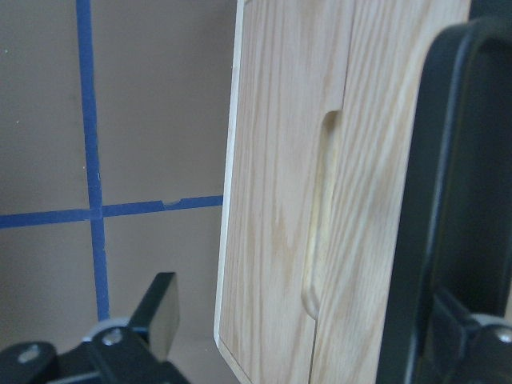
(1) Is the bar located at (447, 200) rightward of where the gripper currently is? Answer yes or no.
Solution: Yes.
